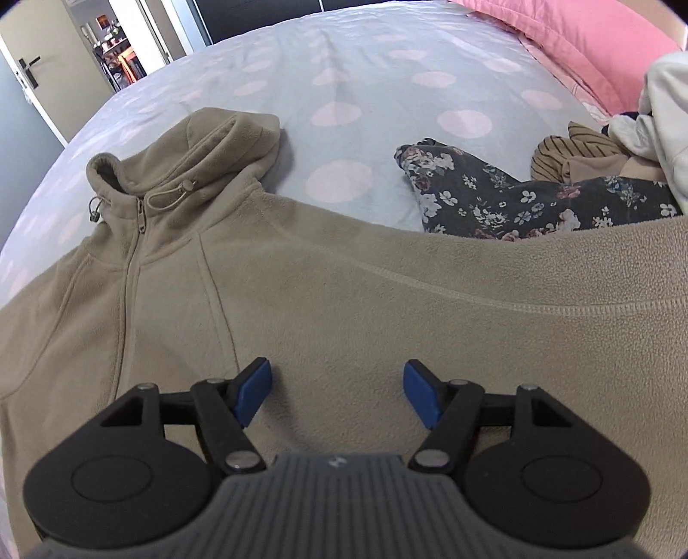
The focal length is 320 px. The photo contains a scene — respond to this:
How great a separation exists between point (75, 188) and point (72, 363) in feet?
1.72

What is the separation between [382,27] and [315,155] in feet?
2.00

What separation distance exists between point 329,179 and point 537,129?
286mm

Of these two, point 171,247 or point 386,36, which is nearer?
point 171,247

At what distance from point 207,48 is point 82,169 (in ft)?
2.38

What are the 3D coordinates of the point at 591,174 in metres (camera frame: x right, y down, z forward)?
(0.237, -0.109, 0.220)

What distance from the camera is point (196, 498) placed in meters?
0.04

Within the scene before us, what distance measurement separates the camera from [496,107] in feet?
1.18

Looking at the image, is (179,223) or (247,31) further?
(247,31)

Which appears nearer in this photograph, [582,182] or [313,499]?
[313,499]

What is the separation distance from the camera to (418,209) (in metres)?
0.28

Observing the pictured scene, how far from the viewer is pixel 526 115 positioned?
1.122ft

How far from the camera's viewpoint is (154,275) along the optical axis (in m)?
0.26

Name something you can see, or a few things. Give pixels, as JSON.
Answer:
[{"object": "jacket", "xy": [344, 301]}]

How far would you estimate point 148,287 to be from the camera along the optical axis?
0.26 meters

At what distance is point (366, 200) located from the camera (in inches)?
11.97

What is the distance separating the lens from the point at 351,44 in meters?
0.57

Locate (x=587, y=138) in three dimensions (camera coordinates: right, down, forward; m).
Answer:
(0.277, -0.169, 0.251)
